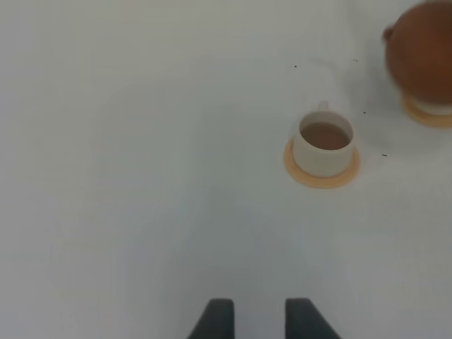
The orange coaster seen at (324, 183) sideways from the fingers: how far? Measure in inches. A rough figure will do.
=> 2 inches to the right
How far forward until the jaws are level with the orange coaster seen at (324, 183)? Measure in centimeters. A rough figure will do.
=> 26 centimeters
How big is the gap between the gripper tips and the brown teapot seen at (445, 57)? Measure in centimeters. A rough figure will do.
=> 30 centimeters
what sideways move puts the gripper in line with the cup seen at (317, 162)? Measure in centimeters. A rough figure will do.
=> 5 centimeters to the right
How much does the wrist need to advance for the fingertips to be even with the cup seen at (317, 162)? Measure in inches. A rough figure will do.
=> 10 inches
